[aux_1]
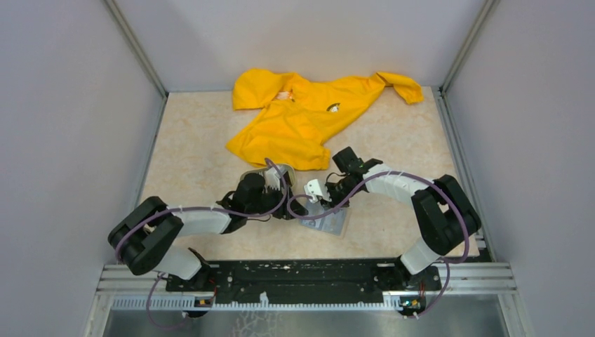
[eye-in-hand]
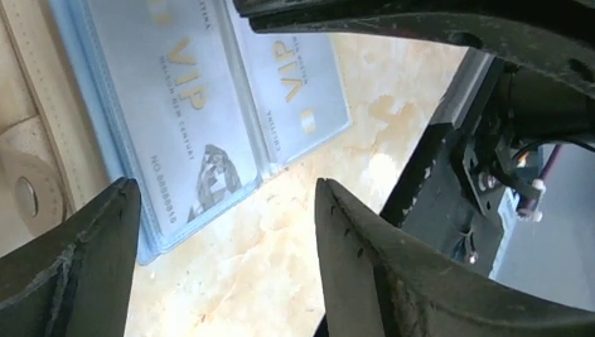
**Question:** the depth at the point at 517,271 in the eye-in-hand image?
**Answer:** Somewhere near 47.7cm.

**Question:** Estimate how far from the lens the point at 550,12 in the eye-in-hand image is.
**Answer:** Around 13.6cm.

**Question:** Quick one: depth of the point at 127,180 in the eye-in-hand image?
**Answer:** Approximately 14.3cm.

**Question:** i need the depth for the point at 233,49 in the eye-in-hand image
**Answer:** Estimated at 21.4cm.

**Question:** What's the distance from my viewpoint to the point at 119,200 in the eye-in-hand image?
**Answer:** About 12.1cm from the camera.

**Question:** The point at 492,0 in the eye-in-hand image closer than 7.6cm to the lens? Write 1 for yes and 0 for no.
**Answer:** 0

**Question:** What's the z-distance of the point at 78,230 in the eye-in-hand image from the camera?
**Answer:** Close to 10.1cm.

